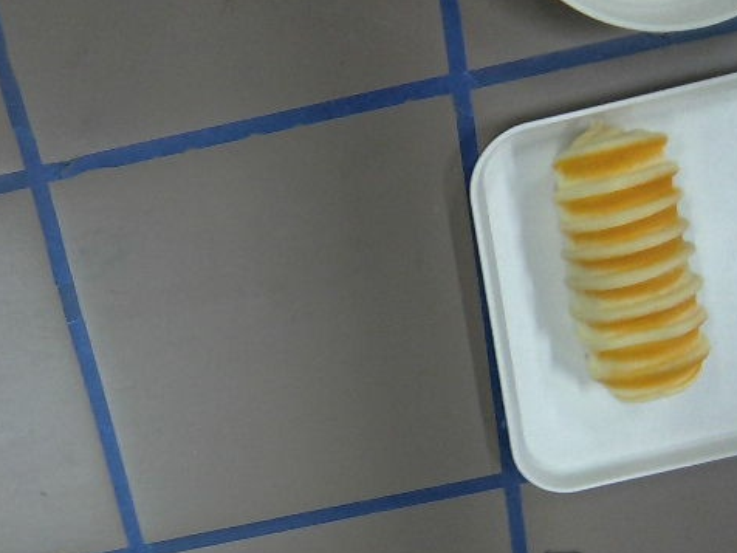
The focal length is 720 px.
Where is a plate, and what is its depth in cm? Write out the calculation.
Position in the image: (578, 439)
Endpoints: (609, 104), (668, 468)
Apparent span = sqrt((668 - 609)^2 + (468 - 104)^2) = 369 px
True span: about 22.3 cm
Distance = focal length * true span / apparent span = 720 * 22.3 / 369 = 43.5 cm
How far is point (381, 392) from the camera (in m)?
0.431
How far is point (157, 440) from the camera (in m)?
0.436
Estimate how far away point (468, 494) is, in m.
0.448
